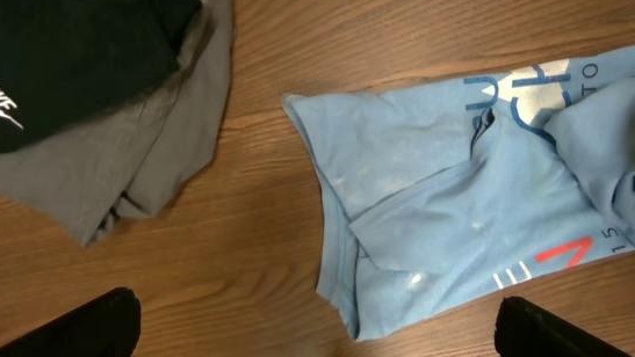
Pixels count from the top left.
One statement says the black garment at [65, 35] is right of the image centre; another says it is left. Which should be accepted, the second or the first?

the second

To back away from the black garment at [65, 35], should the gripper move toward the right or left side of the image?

right

